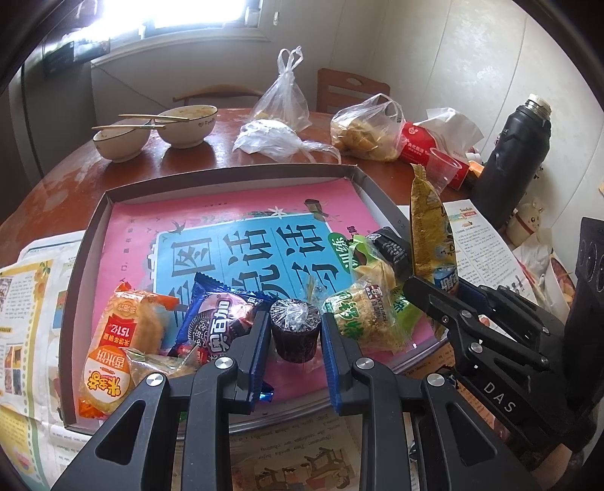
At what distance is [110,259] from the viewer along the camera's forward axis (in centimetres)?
16.0

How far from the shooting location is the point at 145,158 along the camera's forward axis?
1.003 ft

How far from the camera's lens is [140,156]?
308 mm

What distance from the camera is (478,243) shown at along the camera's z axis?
0.29 m

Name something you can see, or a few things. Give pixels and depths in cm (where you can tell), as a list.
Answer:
- small dark wrapped cake (295, 329): 10.8 cm
- bench (76, 178)
- dark flask (513, 159)
- black packet (393, 249): 18.1 cm
- green-and-white seaweed roll packet (366, 317): 13.4 cm
- shallow tray (98, 212)

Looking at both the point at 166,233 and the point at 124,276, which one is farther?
the point at 166,233

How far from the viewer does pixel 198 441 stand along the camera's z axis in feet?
0.14

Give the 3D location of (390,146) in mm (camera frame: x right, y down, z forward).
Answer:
(175, -211, 378)

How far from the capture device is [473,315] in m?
0.10

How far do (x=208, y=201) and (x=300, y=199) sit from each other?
0.327 feet

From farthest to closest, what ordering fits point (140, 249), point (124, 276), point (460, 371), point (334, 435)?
point (140, 249) → point (124, 276) → point (334, 435) → point (460, 371)

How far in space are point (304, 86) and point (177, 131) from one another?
3.489 feet

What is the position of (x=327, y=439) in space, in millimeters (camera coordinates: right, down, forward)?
(20, 119, 119)

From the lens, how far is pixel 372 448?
43 millimetres

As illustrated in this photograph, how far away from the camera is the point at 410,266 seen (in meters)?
0.18

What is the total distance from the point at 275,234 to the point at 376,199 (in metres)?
0.13

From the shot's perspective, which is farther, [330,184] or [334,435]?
[330,184]

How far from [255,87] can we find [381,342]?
1.27 metres
